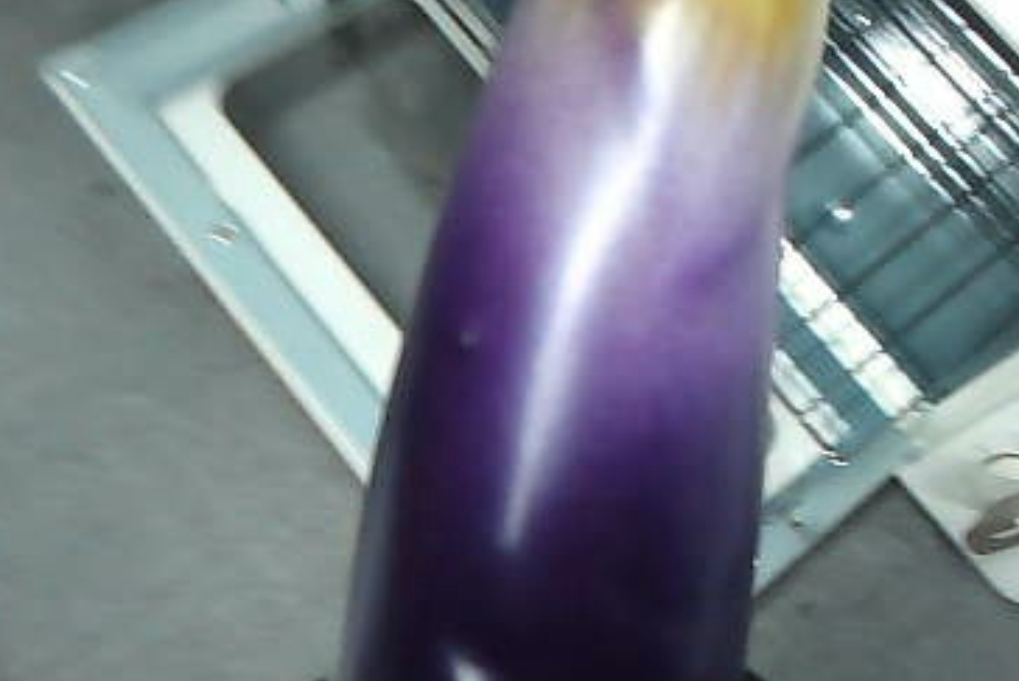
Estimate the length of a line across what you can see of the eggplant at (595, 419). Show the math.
Actual size ≈ 3.0 cm
Edge pixels: (386, 403), (763, 432)
Apparent size = sqrt((763 - 386)^2 + (432 - 403)^2) = 378 px
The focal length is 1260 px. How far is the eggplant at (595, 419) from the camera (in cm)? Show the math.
Depth = focal length * actual size / apparent size = 1260 * 3.0 / 378 = 10.0 cm
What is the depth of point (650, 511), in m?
0.093
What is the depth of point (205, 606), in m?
0.422
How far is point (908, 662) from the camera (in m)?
0.464
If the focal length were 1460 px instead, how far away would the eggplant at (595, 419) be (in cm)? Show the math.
Depth = focal length * actual size / apparent size = 1460 * 3.0 / 378 = 11.6 cm
